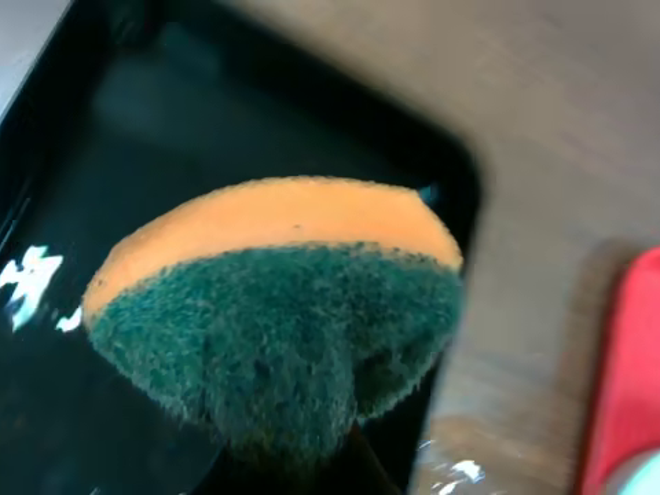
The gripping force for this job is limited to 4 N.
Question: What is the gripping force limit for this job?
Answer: The gripping force limit is 4 N.

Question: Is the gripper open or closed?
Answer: Closed on the sponge.

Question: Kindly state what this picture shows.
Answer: The picture shows a close view of an orange and green sponge bent above a dark tray-like object, with part of a red object off to one side.

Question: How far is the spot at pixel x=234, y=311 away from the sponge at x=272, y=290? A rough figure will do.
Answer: Approx. 7 mm

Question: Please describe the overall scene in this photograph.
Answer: A sponge with an orange layer and a rough green layer is held above a black, shiny, rectangular tray-like object. The surface beneath is brownish-grey and blurred. Part of a red object is visible at the right edge.

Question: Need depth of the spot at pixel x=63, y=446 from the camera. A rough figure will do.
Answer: Approx. 163 mm

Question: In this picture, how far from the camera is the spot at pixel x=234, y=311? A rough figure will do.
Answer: Approx. 67 mm

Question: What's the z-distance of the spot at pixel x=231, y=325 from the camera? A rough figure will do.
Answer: Approx. 67 mm

